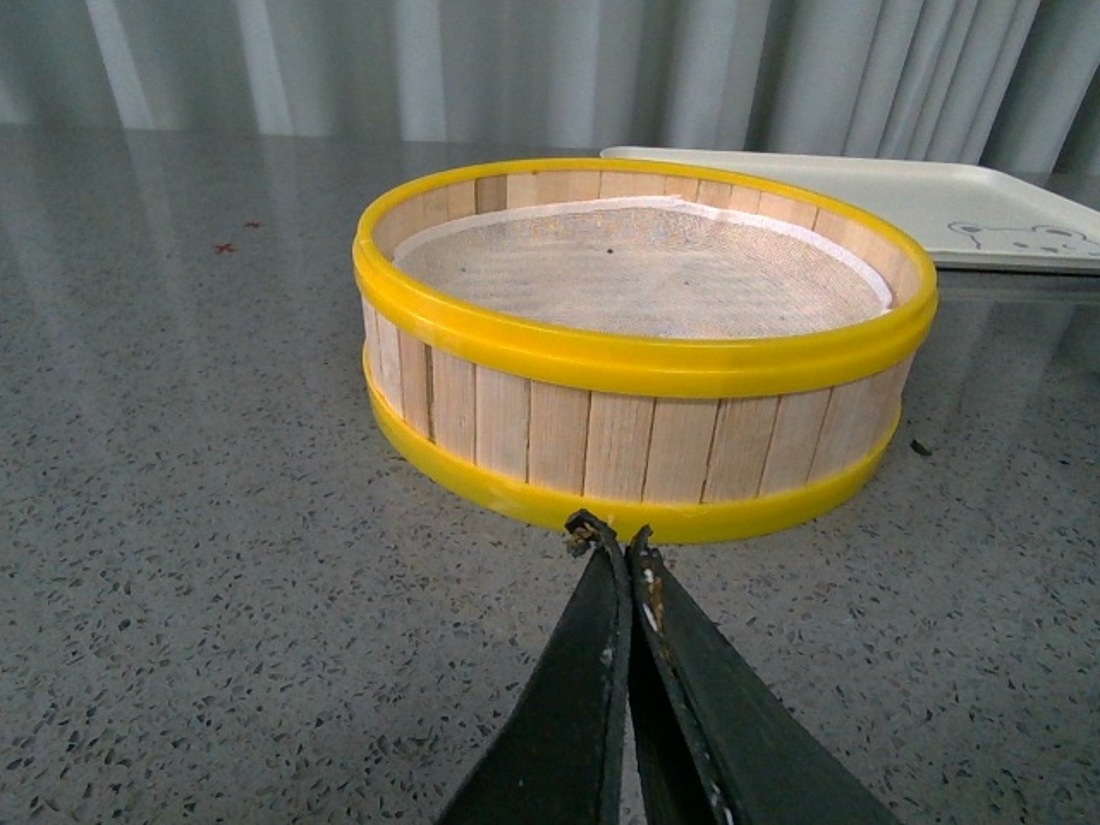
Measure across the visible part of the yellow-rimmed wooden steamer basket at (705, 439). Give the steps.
Actual size ≈ 17.7 cm
Opposite edges: (364, 315), (903, 382)
Apparent size = √((903 − 364)² + (382 − 315)²) = 543 px
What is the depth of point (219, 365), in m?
0.29
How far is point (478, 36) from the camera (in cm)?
67.7
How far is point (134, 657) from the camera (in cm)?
16.6
